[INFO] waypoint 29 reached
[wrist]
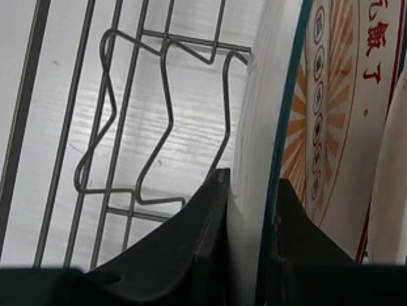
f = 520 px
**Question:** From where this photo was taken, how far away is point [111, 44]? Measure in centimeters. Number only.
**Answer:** 33.8

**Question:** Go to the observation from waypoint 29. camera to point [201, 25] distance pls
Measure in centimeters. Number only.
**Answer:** 33.3

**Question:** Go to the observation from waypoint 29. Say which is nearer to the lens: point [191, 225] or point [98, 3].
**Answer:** point [191, 225]

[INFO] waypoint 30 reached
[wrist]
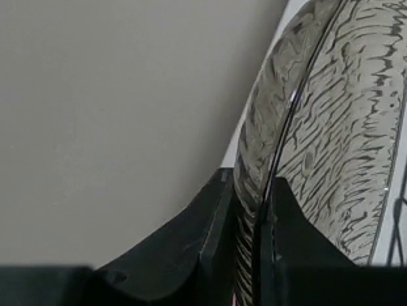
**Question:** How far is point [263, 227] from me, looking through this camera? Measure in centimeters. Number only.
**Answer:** 10.3

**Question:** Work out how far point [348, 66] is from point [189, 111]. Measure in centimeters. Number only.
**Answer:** 35.1

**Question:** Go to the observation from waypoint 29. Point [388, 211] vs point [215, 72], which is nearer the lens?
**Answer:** point [388, 211]

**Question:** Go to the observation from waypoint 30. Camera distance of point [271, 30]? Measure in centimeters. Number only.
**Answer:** 60.5

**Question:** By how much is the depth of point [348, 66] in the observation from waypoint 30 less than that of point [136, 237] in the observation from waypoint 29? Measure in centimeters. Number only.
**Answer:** 17.8

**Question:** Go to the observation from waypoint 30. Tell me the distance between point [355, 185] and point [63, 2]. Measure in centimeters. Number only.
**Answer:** 28.3

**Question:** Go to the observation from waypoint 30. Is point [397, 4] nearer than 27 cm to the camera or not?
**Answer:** yes

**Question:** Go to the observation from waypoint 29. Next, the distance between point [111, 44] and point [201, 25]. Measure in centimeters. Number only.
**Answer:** 5.9

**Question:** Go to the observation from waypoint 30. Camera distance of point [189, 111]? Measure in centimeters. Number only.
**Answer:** 50.5

